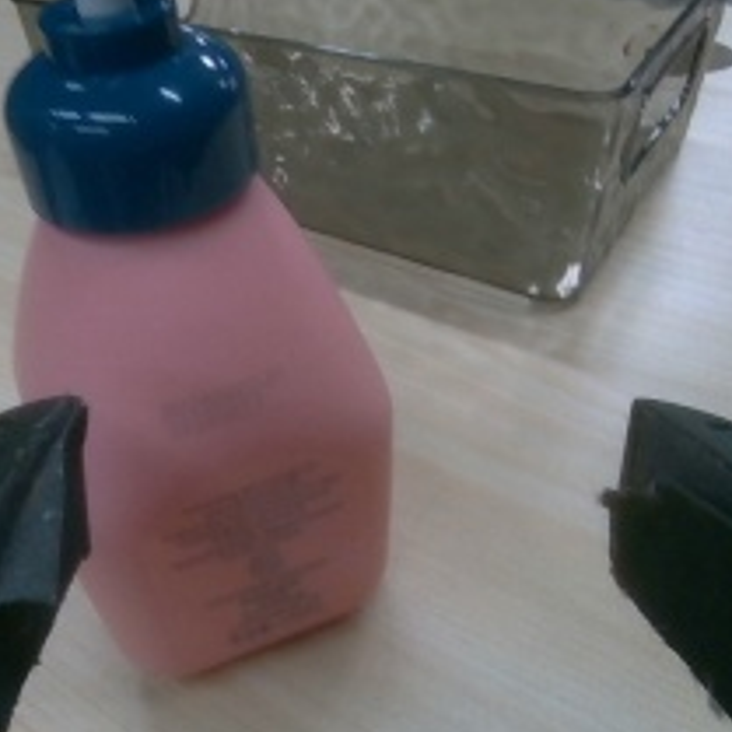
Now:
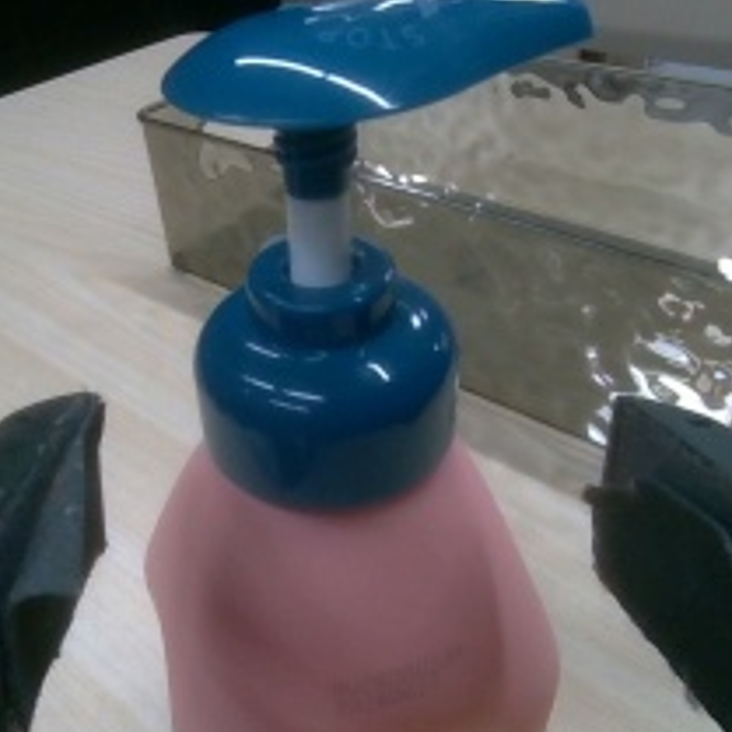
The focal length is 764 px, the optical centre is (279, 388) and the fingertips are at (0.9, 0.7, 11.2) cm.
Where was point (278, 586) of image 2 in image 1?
[108, 319]
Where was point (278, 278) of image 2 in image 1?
[68, 14]
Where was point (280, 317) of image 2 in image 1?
[73, 46]
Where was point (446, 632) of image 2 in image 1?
[264, 356]
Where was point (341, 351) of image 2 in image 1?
[134, 76]
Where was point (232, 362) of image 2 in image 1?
[41, 102]
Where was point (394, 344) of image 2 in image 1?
[181, 71]
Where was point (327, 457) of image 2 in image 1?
[127, 178]
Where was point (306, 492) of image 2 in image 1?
[112, 215]
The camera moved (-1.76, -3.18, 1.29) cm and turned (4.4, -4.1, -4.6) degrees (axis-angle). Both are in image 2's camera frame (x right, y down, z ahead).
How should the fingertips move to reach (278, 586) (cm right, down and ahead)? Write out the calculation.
Match in image 1: (108, 319)
Lens distortion: small
With the camera's turn undone = (108, 319) rotated by (-4.4, 4.1, 4.6) degrees = (169, 367)
Disparity in y = 367 − 586 = -219 px
Pixels from centre = 367 − 388 = -21 px
Depth = (focal length × move down − pixels from centre × move ahead) / disparity = (764 × (-3.18) − (-21) × 1.29) / (-219) = (-2429.52 − (-27.09)) / (-219) = -2402.43 / (-219) = 11.0 cm
Right of the camera = (x − centre x) × depth / focal length = (278 − 279) × 11.0 / 764 = 0.0 cm
Down from the camera = (y − centre y) × depth / focal length = (586 − 388) × 11.0 / 764 = 2.9 cm
From the fingertips = (right, down, depth) − fingertips = (0.0, 2.9, 11.0) − (0.9, 0.7, 11.2) = (-0.9, 2.2, -0.2) cm
Between the fingers? no
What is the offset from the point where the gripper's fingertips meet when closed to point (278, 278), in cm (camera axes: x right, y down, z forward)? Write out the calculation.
Match in image 1: (68, 14)
Lens distortion: small
With the camera's turn undone = (68, 14) rotated by (-4.4, 4.1, 4.6) degrees = (159, 77)
Disparity in y = 77 − 278 = -201 px
Pixels from centre = 77 − 388 = -311 px
Depth = (focal length × move down − pixels from centre × move ahead) / disparity = (764 × (-3.18) − (-311) × 1.29) / (-201) = (-2429.52 − (-401.19)) / (-201) = -2028.33 / (-201) = 10.1 cm
Right of the camera = (x − centre x) × depth / focal length = (278 − 279) × 10.1 / 764 = 0.0 cm
Down from the camera = (y − centre y) × depth / focal length = (278 − 388) × 10.1 / 764 = -1.5 cm
From the fingertips = (right, down, depth) − fingertips = (0.0, -1.5, 10.1) − (0.9, 0.7, 11.2) = (-0.9, -2.2, -1.1) cm
Between the fingers? no
